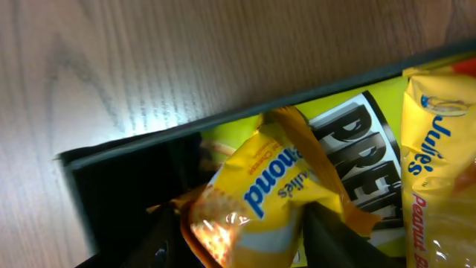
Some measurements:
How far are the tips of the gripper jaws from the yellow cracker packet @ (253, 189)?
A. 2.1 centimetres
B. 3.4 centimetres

A

